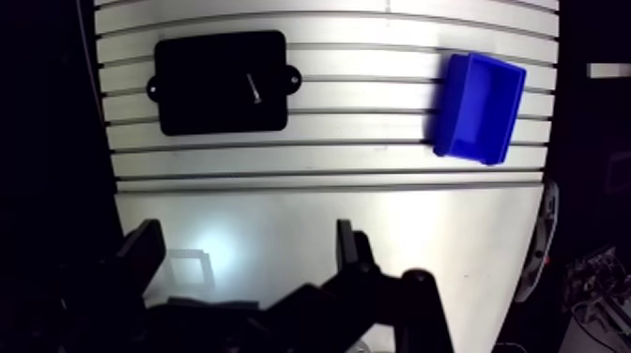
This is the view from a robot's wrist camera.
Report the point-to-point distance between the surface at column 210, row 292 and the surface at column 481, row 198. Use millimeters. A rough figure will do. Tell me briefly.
They're about 531 mm apart.
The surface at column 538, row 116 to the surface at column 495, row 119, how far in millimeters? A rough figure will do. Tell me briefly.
approx 127 mm
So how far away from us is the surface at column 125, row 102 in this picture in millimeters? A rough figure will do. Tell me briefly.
Around 521 mm.
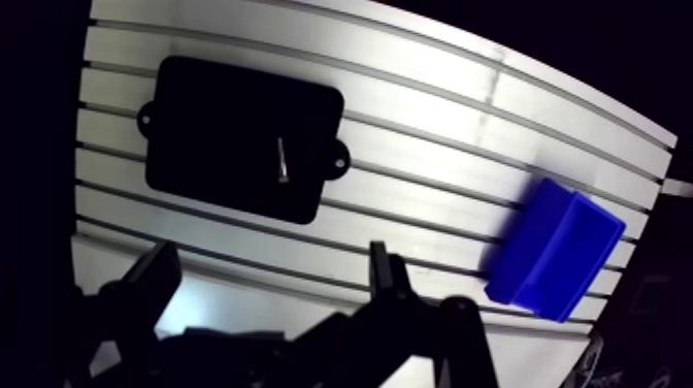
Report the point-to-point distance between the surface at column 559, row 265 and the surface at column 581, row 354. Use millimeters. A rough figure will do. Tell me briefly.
They're about 227 mm apart.
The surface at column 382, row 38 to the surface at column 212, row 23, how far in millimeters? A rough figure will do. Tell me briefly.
approx 177 mm
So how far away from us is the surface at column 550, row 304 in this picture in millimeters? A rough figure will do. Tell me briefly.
Around 458 mm.
